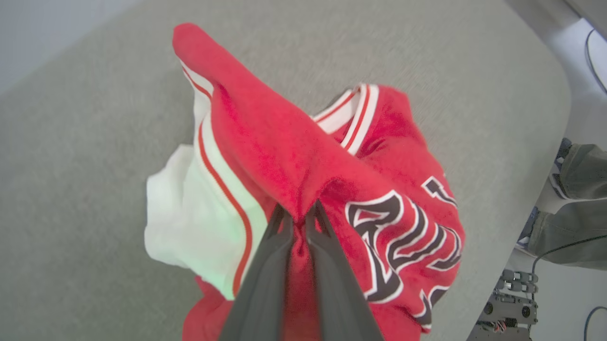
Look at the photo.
Question: In the actual world, the spot at x=347, y=124 is how far from the spot at x=446, y=59? No need to be exact.
Answer: 19 centimeters.

Question: Work out how far the spot at x=356, y=94 is from the spot at x=96, y=168. No need to be exact.
Answer: 24 centimeters.

Question: Between the spot at x=447, y=49 and the spot at x=454, y=151, how far is it? No need to be exact.
Answer: 15 centimeters.

Question: What's the depth of the spot at x=446, y=59 in this frame? No need to be exact.
Answer: 30 centimeters.

Question: Which one is farther, camera-wise: the spot at x=347, y=124 or the spot at x=447, y=49?
Answer: The spot at x=447, y=49.

Question: Camera-to-spot at x=454, y=151 range? No need to be exact.
Answer: 26 centimeters.

